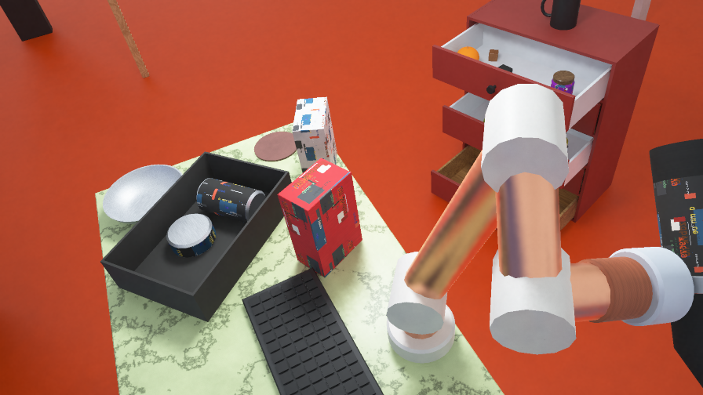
3D distance between pixel (515, 133) and the bowl at pixel (138, 192) ... 88.0 centimeters
farther from viewpoint the bowl at pixel (138, 192) vs the box at pixel (322, 215) ... the bowl
range to the coaster at pixel (275, 146) ... 118.2 centimeters
camera-to-pixel (239, 270) distance ... 93.1 centimeters
pixel (146, 135) z-depth ... 276.1 centimeters
pixel (515, 133) camera range ... 47.4 centimeters
